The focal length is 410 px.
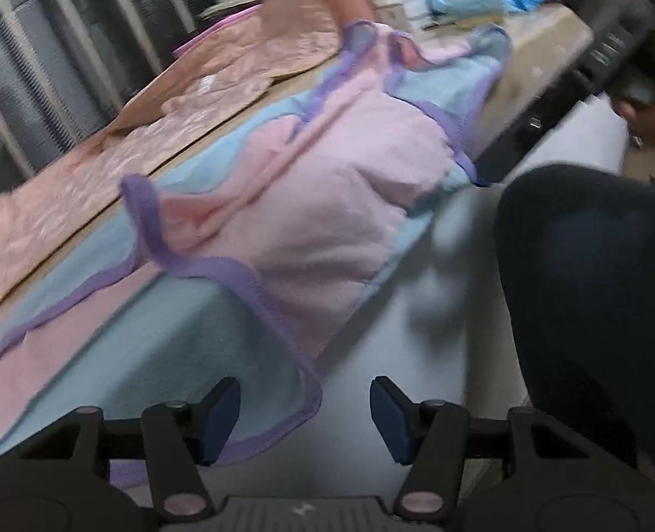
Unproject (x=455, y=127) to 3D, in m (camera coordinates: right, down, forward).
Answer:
(0.081, -0.088, 0.239)

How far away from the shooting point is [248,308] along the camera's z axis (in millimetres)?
164

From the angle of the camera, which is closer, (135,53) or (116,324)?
(116,324)

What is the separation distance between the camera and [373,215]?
0.200m

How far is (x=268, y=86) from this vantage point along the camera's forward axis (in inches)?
18.73

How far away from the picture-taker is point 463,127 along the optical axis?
0.242 meters

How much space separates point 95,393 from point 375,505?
12.6 cm

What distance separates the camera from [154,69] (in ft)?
2.847

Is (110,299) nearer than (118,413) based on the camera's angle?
No

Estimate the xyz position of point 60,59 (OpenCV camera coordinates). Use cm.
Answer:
(-62.4, -50.5, 71.9)

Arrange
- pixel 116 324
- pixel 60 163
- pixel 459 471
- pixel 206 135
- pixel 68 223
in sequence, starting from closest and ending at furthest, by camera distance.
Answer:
pixel 459 471
pixel 116 324
pixel 68 223
pixel 206 135
pixel 60 163

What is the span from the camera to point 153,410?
92 mm

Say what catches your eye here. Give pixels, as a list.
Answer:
- dark-clothed leg (621, 308)
- quilted pink jacket (100, 171)
- barred window (6, 52)

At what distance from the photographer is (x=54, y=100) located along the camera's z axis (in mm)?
710

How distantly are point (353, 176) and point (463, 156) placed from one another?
8.8 centimetres

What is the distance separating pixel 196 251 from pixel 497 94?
10.05 inches

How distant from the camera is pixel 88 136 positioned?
2.643 feet

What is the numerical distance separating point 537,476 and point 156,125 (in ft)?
2.384
